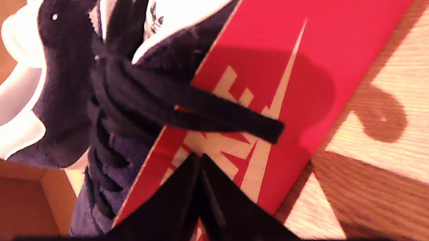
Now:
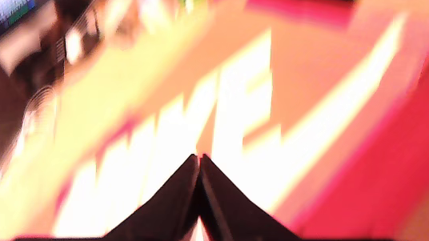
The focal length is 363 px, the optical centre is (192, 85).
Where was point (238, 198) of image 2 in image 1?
on the gripper
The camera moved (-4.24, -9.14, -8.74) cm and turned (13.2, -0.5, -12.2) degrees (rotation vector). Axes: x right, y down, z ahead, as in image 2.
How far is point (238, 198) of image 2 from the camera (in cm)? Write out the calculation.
Match in image 1: it moves with the camera, so can't triangulate
Estimated depth ≈ 9.5 cm
